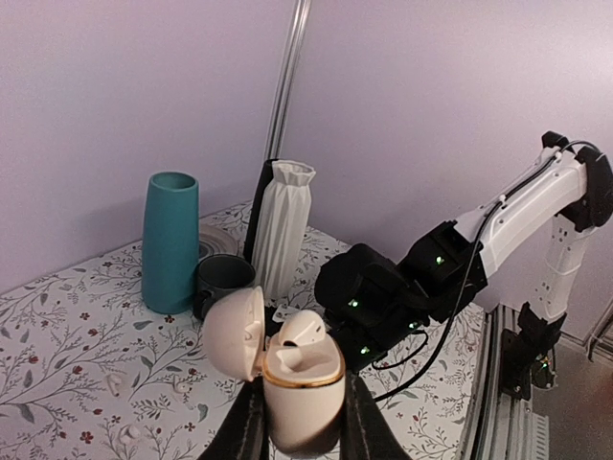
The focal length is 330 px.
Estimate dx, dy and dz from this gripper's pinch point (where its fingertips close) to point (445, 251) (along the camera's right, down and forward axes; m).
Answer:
(0.147, -0.025, 0.221)

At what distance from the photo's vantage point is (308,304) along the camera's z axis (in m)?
0.59

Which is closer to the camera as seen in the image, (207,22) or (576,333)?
(207,22)

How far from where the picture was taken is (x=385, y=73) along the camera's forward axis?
717 mm

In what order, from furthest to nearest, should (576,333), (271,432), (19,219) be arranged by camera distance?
(576,333), (19,219), (271,432)

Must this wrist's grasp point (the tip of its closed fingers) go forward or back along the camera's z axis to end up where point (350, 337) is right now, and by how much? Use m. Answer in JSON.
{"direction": "forward", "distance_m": 0.246}

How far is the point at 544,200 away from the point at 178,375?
50.2 cm

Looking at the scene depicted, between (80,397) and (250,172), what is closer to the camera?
(80,397)

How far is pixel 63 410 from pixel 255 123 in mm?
769

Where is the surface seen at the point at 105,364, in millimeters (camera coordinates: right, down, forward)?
(-271, 191, 365)

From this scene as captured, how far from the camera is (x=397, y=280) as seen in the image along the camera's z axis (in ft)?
0.97

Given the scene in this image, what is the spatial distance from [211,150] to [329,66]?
1.231ft

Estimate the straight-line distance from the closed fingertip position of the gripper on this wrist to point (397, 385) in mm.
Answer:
430

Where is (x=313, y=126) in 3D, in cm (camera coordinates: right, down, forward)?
(2.8, -27.0, 86.3)

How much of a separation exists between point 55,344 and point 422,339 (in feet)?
2.03

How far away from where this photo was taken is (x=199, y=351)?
17.26 inches

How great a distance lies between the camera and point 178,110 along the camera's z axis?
611 millimetres

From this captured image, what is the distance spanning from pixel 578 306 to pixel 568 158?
557mm

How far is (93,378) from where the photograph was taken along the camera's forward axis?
0.34 metres

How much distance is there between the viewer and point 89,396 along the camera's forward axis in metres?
0.31

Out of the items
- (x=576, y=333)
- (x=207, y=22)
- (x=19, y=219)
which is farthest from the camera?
(x=576, y=333)

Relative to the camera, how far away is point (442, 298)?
0.30 meters

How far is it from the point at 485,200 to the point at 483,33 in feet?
1.27

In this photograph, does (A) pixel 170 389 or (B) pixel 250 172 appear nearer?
(A) pixel 170 389

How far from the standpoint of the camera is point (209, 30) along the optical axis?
0.58 metres

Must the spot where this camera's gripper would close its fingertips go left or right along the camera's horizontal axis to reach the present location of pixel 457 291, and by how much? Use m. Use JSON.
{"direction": "right", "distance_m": 0.150}

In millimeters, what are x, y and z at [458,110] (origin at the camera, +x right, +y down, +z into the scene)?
(351, -259, 653)
